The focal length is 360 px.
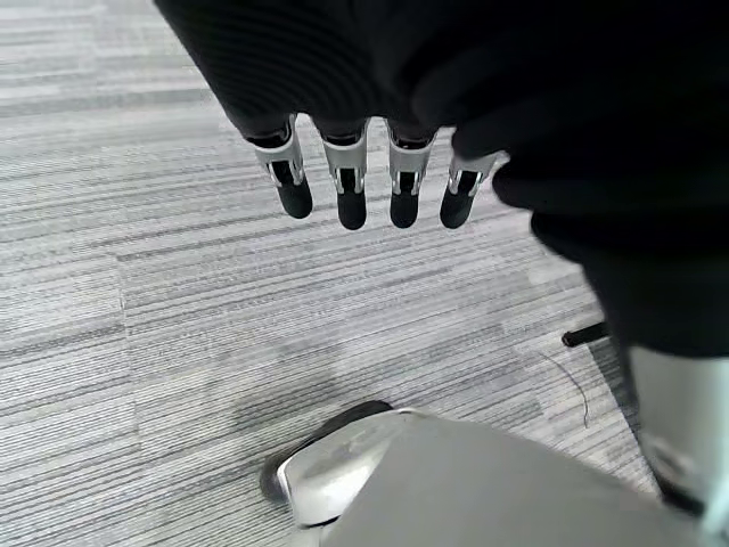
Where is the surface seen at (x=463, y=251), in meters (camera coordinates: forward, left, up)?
(0.604, -0.154, 0.072)

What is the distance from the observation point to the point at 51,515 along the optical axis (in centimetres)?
38.4

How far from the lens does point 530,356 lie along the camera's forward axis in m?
0.564

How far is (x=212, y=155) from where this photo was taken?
56.7 cm

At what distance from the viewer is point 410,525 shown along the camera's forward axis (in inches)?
5.47

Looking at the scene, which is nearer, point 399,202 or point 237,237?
point 399,202

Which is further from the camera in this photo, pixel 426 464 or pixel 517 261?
pixel 517 261

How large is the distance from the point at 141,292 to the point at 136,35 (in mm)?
490

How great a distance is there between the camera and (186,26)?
0.068m

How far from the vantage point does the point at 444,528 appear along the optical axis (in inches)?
5.05

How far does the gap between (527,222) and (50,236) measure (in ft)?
2.421

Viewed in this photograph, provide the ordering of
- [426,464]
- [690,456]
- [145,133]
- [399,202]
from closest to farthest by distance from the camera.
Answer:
[690,456] < [426,464] < [399,202] < [145,133]

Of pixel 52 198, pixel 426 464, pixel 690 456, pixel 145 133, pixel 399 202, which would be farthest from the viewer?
pixel 145 133

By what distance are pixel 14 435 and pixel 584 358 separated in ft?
2.552

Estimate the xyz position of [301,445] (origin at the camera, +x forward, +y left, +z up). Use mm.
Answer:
(453, 90, -191)

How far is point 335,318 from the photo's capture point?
516mm

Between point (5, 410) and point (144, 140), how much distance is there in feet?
1.330

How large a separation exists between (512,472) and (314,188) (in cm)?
53.4

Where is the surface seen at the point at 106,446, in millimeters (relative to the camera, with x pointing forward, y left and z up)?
(414, 308, -176)

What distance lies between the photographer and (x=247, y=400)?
45.8 cm

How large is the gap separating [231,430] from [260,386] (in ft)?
0.196

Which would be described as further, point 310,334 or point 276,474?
point 310,334

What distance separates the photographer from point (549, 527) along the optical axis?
0.101 meters
